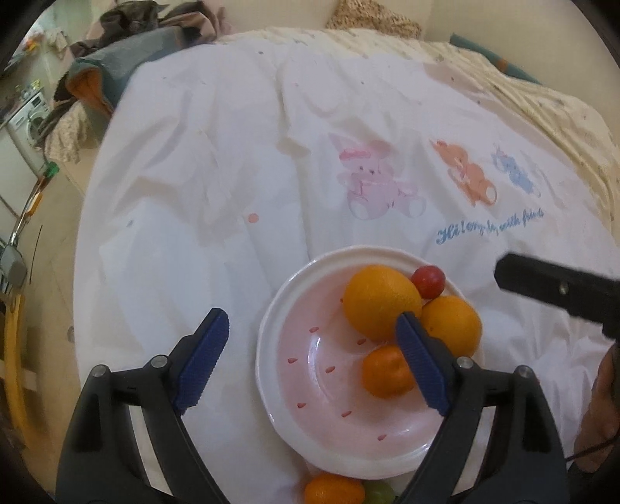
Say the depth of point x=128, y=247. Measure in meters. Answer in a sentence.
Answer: From the lens, point x=128, y=247 is about 0.184 m away.
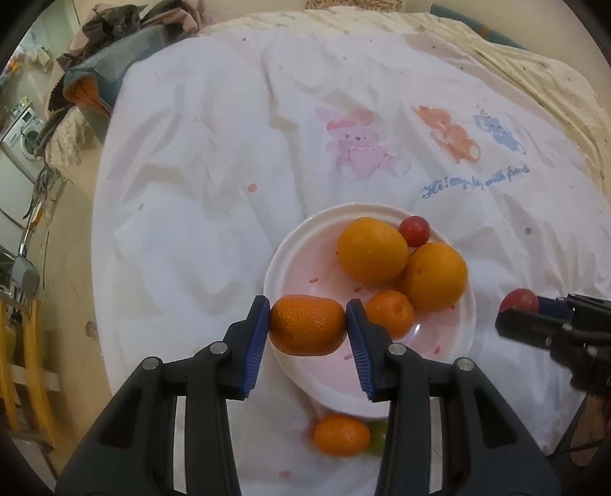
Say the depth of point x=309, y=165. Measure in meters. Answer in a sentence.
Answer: From the lens, point x=309, y=165 is about 0.263 m away.
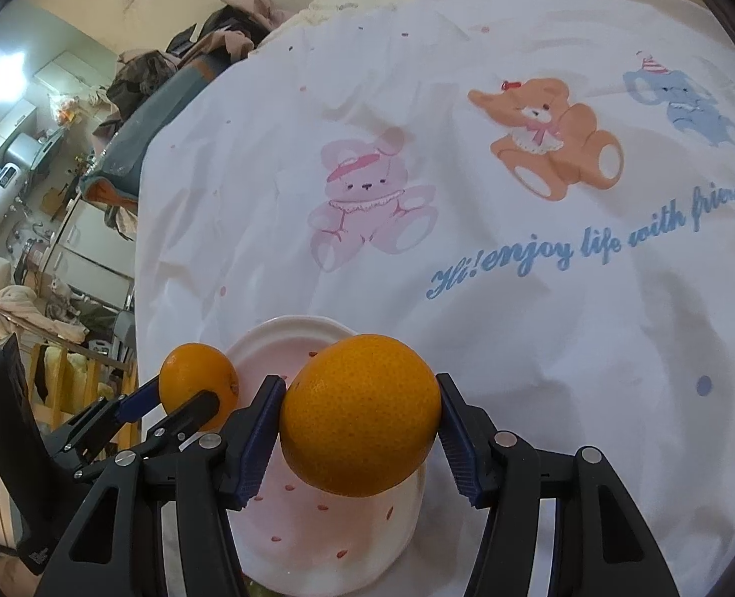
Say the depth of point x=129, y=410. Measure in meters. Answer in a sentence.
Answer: From the lens, point x=129, y=410 is about 0.158 m away.
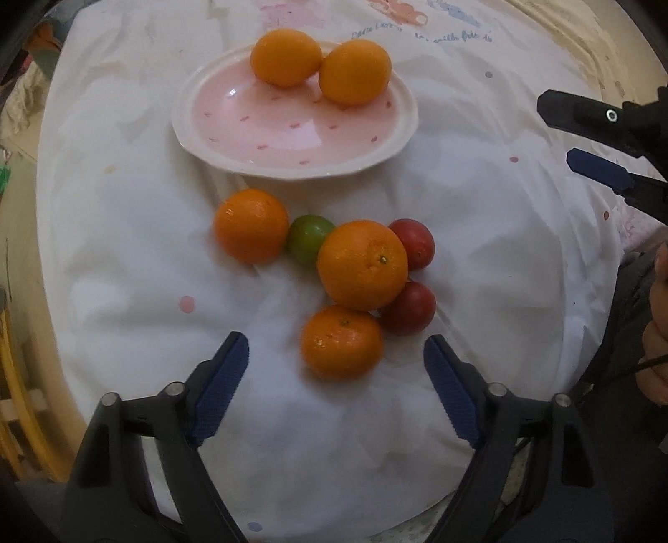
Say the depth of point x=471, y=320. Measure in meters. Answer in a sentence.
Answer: From the lens, point x=471, y=320 is about 0.147 m away.
